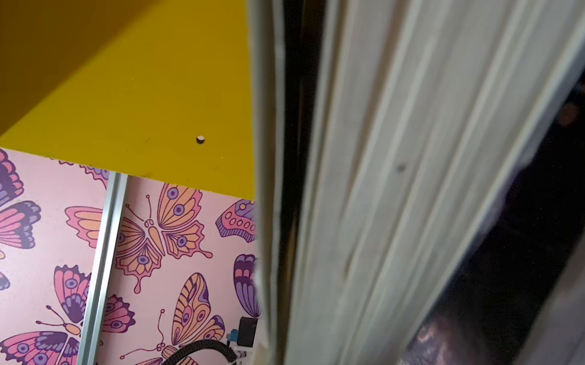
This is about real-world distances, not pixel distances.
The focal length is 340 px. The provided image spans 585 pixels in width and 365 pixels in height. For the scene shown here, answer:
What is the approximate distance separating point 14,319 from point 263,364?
0.552 m

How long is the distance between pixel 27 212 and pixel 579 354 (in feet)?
2.479

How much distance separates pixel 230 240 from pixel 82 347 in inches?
13.01

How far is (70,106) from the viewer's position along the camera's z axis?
9.10 inches

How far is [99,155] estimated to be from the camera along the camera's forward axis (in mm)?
245

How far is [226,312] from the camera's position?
748 millimetres

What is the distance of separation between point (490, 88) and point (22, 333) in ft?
2.847

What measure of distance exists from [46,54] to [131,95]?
0.166 feet

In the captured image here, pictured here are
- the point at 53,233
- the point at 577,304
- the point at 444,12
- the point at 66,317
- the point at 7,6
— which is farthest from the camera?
the point at 66,317

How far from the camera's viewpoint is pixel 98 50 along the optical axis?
224mm

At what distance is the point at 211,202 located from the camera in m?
0.679

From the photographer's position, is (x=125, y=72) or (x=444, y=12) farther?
(x=125, y=72)

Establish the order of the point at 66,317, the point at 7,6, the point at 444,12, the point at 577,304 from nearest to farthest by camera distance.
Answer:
the point at 444,12 → the point at 577,304 → the point at 7,6 → the point at 66,317

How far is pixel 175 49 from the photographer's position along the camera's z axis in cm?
23.3

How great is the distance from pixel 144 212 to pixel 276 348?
2.156 ft

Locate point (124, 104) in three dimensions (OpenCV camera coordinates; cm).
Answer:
(-11.2, -4.9, 23.7)

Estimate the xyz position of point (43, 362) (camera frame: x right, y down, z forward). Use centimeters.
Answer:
(-47.9, 32.6, 69.8)

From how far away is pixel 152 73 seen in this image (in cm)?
23.5

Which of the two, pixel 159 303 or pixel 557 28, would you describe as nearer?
pixel 557 28

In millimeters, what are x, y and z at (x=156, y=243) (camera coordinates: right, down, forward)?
(-258, 109, 679)

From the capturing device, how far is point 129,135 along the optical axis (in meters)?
0.245

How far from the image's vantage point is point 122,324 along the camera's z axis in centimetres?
70.8

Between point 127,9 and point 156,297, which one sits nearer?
point 127,9
